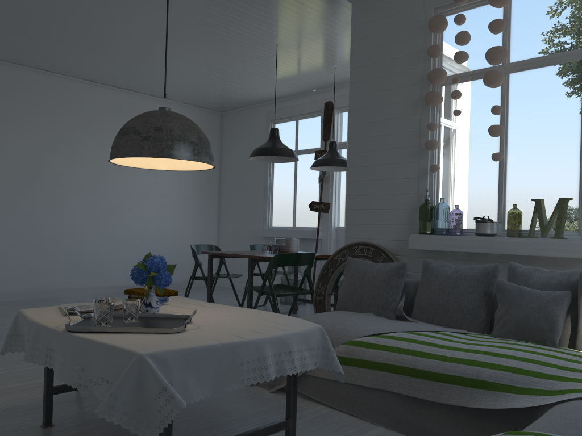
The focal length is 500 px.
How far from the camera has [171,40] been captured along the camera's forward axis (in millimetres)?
6617

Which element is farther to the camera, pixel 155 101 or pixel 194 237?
pixel 194 237

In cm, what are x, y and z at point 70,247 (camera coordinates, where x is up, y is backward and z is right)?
(-34, -845, -370)

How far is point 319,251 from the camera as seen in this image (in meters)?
8.66

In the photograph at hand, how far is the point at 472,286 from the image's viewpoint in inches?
148

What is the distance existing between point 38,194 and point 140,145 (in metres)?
6.33

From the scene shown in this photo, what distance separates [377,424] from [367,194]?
249 cm

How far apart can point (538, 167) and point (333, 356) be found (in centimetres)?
247

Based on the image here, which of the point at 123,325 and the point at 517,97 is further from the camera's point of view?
the point at 517,97

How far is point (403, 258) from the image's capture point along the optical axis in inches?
189

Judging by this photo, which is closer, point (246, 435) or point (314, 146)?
point (246, 435)

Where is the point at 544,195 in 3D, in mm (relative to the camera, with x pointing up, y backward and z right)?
(250, -3994, 2007)

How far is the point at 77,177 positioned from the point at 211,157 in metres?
6.47

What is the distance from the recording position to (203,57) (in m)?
7.25

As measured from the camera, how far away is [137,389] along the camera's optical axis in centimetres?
207

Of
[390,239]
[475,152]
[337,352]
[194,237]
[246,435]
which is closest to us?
[246,435]

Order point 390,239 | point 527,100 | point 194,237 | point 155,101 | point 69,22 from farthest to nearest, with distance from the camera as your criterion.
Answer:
1. point 194,237
2. point 155,101
3. point 69,22
4. point 390,239
5. point 527,100

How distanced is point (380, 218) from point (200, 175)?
19.9 feet

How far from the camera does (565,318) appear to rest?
3.26 m

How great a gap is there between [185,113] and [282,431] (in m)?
8.04

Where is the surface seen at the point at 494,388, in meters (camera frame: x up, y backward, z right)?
(-0.87, -2.73, 1.10)

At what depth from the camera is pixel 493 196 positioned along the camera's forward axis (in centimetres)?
428

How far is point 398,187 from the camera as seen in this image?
485 cm
